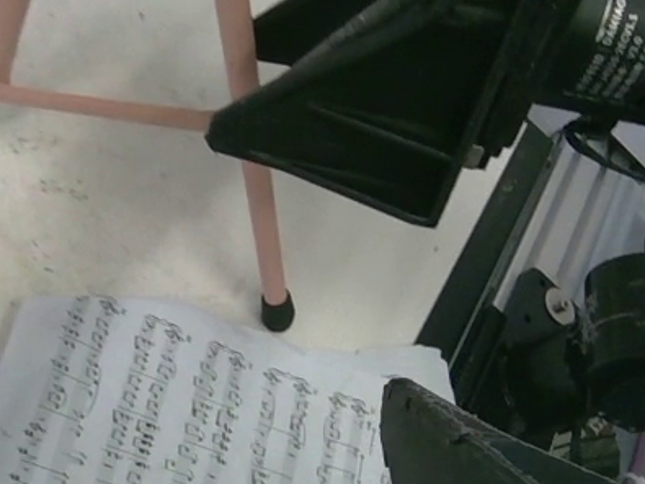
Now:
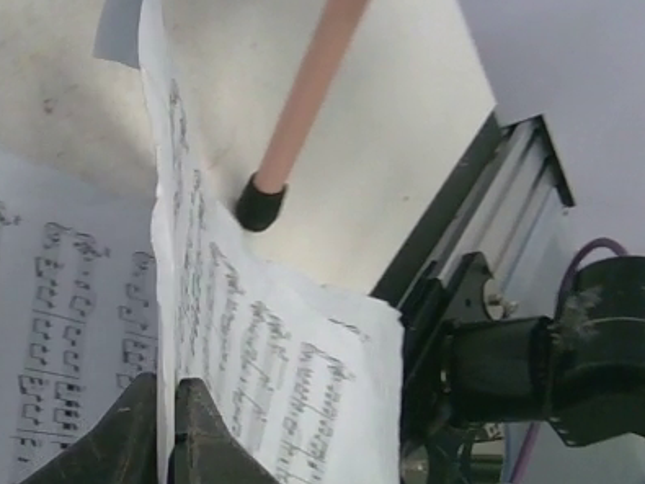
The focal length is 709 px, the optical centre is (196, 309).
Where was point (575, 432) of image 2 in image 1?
[626, 419]
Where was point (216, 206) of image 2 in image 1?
[239, 326]
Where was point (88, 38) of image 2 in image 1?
[118, 245]
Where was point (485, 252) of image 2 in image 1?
[541, 265]
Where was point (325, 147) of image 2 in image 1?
[339, 239]
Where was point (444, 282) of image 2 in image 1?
[501, 306]
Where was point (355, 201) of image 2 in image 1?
[379, 272]
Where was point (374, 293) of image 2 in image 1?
[418, 340]
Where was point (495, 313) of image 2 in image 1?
[564, 318]
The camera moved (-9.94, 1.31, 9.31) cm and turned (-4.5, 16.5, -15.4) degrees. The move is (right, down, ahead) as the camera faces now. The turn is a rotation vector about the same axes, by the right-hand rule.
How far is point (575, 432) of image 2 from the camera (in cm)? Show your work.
Same point in image 1: (626, 419)
Lens distortion: small
Without the rotation = (626, 419) rotated by (4.5, -16.5, 15.4) degrees = (350, 425)
Shift in x = 350 - 575 = -225 px
Pixels from centre = 350 - 196 = 154 px
Depth = (focal length × move right - pixels from centre × move ahead) / shift = (709 × (-9.94) - 154 × 9.31) / (-225) = (-7047.46 - 1433.74) / (-225) = -8481.2 / (-225) = 37.7 cm
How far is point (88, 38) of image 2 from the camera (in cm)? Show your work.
Same point in image 1: (118, 245)
Lens distortion: small
Without the rotation = (118, 245) rotated by (4.5, -16.5, 15.4) degrees = (-71, 133)
Shift in x = -71 - 88 = -159 px
Pixels from centre = -71 - 196 = -267 px
Depth = (focal length × move right - pixels from centre × move ahead) / shift = (709 × (-9.94) - (-267) × 9.31) / (-159) = (-7047.46 - (-2485.77)) / (-159) = -4561.69 / (-159) = 28.7 cm
